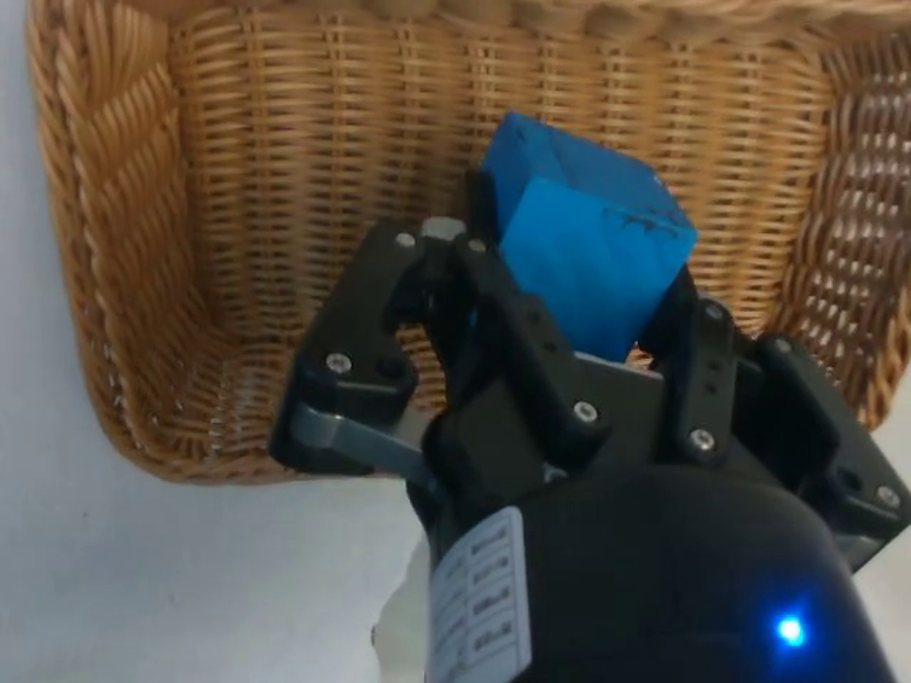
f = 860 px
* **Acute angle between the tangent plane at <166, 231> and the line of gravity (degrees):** 18
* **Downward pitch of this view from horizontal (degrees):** 55
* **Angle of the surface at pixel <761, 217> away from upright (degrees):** 87
